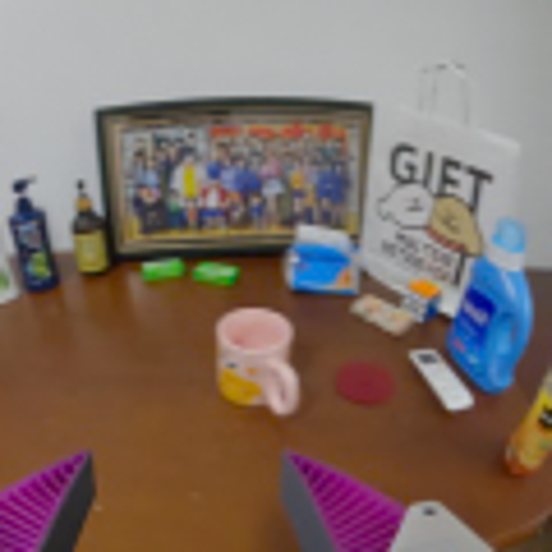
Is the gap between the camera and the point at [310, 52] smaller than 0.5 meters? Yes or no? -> no
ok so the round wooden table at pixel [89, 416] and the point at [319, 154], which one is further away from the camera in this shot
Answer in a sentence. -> Between the point at [319, 154] and the round wooden table at pixel [89, 416], the one that lies farther from the camera is the point at [319, 154].
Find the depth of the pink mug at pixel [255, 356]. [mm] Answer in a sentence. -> Measured from the camera, the pink mug at pixel [255, 356] is 476 millimeters away.
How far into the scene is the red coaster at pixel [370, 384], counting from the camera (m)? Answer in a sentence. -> The red coaster at pixel [370, 384] is at a depth of 0.568 meters.
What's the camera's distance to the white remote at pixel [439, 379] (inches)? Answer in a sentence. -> The white remote at pixel [439, 379] is at a depth of 21.8 inches.
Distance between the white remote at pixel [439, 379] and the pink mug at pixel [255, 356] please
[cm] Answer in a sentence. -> Going straight from the white remote at pixel [439, 379] to the pink mug at pixel [255, 356] covers 29.0 centimeters.
